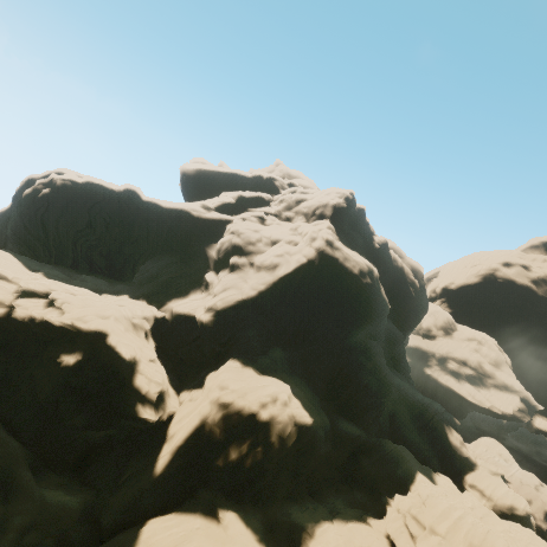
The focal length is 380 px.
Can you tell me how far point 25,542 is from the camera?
67.9ft

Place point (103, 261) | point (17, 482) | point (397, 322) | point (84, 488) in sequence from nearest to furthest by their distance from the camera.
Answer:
point (17, 482) → point (84, 488) → point (103, 261) → point (397, 322)

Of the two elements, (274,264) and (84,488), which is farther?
(274,264)

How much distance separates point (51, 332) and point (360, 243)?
41.3m

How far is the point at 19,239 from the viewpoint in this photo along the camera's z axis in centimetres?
4763

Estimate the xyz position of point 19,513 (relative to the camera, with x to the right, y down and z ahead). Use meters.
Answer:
(-15.08, 14.25, 21.72)

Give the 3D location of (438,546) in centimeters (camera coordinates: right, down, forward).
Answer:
(1055, 1742, 2355)

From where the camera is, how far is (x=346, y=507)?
92.5ft

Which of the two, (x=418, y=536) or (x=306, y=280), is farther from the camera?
(x=306, y=280)

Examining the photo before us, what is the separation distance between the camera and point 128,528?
2281 centimetres

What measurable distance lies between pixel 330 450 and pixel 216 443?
11128 millimetres

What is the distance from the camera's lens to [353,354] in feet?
141

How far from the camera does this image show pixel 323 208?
53.0m

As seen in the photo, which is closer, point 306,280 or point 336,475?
point 336,475

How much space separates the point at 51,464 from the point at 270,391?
17.2m

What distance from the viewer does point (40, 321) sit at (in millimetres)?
27709

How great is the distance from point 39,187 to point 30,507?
124 ft

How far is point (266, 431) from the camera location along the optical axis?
2749 centimetres

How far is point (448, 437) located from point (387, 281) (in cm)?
2641

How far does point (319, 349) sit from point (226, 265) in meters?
14.0

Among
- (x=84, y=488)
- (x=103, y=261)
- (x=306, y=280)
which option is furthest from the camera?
(x=103, y=261)

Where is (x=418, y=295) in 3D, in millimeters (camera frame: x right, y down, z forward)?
(25865, 3973, 67708)

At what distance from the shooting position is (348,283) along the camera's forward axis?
143ft
